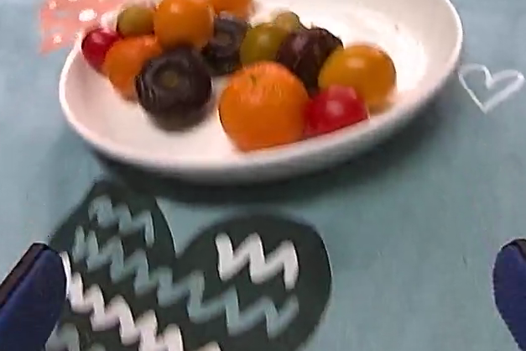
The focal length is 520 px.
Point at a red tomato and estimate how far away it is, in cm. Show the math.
Pixel: (333, 107)
Edges: (304, 118), (360, 98)
Size in the image = √((360 − 304)² + (118 − 98)²) = 59 px
Physical size ≈ 2.9 cm
Depth = focal length × physical size ÷ size in the image = 520 × 2.9 ÷ 59 = 25.6 cm
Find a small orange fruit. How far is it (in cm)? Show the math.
Pixel: (263, 102)
Edges: (218, 112), (309, 97)
Size in the image = √((309 − 218)² + (112 − 97)²) = 92 px
Physical size ≈ 4.6 cm
Depth = focal length × physical size ÷ size in the image = 520 × 4.6 ÷ 92 = 26.0 cm
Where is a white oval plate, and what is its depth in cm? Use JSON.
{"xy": [361, 0], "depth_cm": 38.5}
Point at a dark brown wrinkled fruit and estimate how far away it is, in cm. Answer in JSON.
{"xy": [305, 49], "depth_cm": 28.0}
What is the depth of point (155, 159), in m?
0.227
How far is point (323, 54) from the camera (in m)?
0.283
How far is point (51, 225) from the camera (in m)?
0.248
